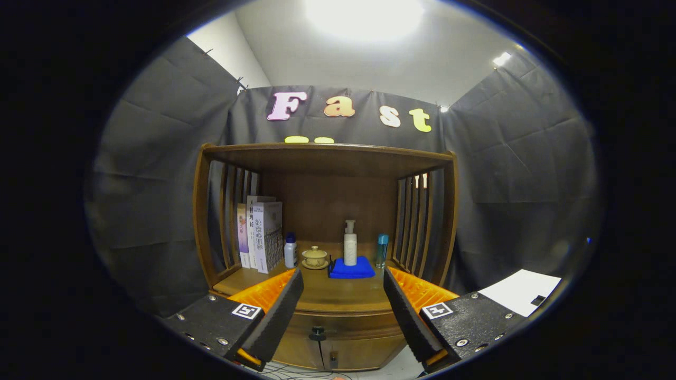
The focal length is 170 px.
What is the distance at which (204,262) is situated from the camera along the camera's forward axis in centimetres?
26.2

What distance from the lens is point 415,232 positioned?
0.48m

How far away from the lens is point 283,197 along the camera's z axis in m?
0.63

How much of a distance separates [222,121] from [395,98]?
1410 mm

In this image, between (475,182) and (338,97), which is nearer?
(475,182)

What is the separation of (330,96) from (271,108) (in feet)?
1.59

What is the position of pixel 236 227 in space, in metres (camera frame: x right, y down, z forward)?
(-0.320, 0.106, 0.445)

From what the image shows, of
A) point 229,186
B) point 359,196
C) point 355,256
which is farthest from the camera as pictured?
point 359,196

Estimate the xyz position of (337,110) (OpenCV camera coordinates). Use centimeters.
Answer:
(-4.4, -77.3, 118.3)

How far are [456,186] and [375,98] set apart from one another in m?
1.31

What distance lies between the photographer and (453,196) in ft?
0.96

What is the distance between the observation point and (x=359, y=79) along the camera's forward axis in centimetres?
172.8

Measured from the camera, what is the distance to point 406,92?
164.0 cm

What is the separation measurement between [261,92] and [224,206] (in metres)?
1.29

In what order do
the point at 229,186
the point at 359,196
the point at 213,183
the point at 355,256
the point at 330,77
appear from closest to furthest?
1. the point at 229,186
2. the point at 355,256
3. the point at 359,196
4. the point at 213,183
5. the point at 330,77

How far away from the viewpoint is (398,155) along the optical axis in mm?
311

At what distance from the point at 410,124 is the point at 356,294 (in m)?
1.36

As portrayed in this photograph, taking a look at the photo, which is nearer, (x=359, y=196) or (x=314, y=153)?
(x=314, y=153)

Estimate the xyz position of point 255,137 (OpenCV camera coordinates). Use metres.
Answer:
(-0.622, -0.488, 1.058)

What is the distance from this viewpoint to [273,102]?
1.10 meters

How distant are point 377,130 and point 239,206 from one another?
110.4 centimetres

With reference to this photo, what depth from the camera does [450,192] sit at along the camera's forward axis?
0.997ft

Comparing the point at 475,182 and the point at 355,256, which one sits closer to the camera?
the point at 355,256
